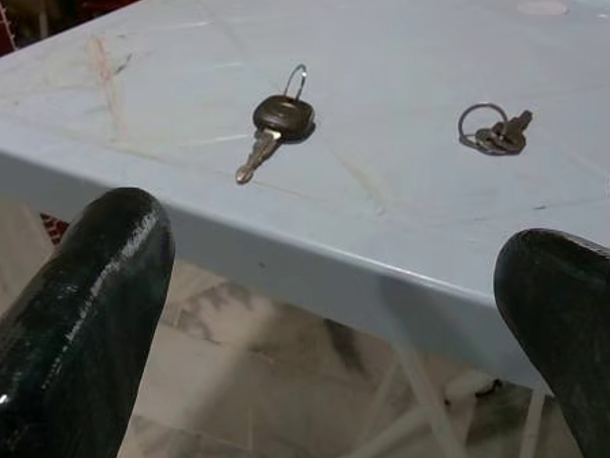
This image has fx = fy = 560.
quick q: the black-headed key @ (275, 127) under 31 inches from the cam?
yes
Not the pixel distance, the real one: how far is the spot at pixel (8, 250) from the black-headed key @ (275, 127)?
~30.9 inches
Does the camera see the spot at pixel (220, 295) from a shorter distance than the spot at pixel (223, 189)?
no
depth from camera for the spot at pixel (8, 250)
~36.8 inches
